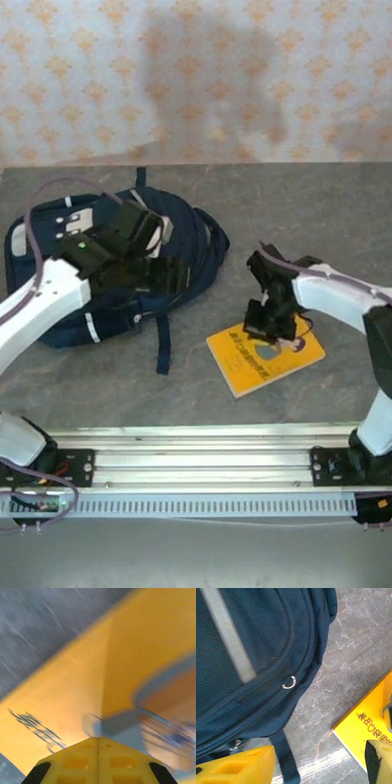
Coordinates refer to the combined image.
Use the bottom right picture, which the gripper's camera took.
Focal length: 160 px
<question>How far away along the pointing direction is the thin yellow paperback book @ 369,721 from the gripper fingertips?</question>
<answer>6.9 inches</answer>
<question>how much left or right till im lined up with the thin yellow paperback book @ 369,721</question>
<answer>3.6 inches to the right</answer>
